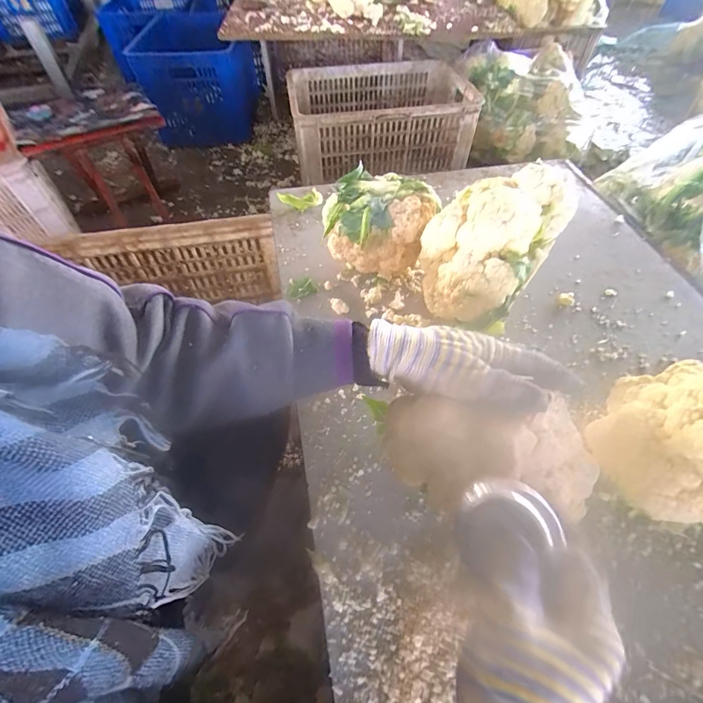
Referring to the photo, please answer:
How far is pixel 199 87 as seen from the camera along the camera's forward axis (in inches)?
51.32

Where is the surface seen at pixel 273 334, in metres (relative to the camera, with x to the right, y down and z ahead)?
(-0.062, -0.013, 0.288)

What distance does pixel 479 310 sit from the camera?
39.4 centimetres

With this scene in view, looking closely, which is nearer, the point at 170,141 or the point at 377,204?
the point at 377,204

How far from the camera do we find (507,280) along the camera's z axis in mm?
371

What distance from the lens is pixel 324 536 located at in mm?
337

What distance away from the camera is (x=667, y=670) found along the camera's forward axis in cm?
28.2

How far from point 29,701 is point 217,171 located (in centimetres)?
150.0

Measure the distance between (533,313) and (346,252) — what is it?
0.269 meters

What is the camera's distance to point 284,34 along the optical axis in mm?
1073

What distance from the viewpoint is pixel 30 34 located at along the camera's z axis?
1299mm

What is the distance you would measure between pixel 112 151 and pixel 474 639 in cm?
181.9

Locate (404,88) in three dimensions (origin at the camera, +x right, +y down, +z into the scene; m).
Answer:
(0.178, -0.881, 1.225)

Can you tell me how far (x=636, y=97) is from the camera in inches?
65.78

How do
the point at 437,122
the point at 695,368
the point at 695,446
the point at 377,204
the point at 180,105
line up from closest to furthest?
the point at 695,446, the point at 695,368, the point at 377,204, the point at 437,122, the point at 180,105

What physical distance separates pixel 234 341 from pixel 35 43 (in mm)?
1834

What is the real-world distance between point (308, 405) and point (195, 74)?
142.3cm

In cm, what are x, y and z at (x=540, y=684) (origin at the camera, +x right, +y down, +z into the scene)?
(8.6, 15.0, 16.5)

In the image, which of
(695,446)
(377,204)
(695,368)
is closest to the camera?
(695,446)

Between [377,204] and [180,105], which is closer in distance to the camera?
[377,204]

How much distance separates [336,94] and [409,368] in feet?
4.180

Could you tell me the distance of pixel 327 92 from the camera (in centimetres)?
121.5

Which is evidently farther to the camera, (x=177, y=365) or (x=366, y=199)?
(x=366, y=199)
